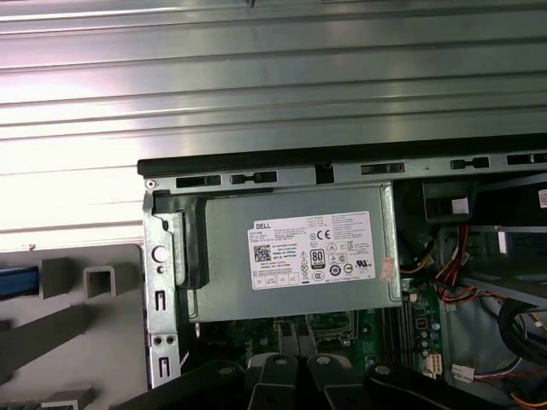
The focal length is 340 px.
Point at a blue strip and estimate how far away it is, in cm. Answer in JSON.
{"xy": [16, 282], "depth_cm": 29.6}
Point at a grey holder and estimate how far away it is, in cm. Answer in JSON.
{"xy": [112, 342], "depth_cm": 35.6}
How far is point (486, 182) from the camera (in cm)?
28.8
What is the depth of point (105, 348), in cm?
35.5
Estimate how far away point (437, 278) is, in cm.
32.1
